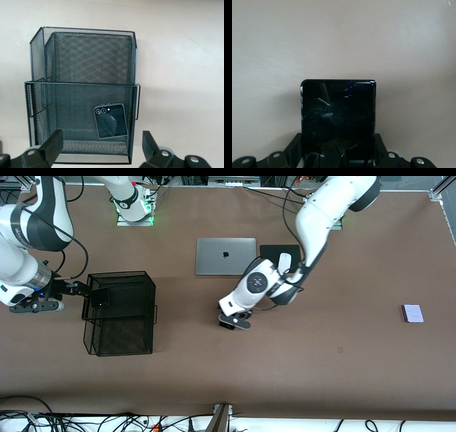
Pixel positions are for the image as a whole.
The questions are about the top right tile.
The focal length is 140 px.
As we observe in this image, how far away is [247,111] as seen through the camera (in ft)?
0.55

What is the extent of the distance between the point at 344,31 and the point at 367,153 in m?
0.15

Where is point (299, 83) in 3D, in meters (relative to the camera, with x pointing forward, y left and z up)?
(0.179, 0.056, 0.001)

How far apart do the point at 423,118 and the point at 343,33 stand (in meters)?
0.17

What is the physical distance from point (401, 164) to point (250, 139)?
166 mm

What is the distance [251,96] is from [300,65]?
6.7 centimetres

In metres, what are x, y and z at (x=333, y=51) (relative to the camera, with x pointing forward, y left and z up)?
(0.188, 0.013, 0.043)

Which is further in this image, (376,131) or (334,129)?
(376,131)

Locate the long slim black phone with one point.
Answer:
[338, 113]

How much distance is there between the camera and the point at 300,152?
0.15 meters

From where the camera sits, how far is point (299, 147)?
0.14 meters

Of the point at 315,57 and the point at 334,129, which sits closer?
the point at 334,129

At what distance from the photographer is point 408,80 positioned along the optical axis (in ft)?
0.69

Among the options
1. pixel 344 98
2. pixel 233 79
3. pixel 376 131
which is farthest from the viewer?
pixel 376 131

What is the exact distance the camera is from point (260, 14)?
16.9cm

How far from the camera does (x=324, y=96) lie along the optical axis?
0.14 meters

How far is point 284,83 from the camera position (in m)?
0.18

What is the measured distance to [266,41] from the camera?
17.1 centimetres
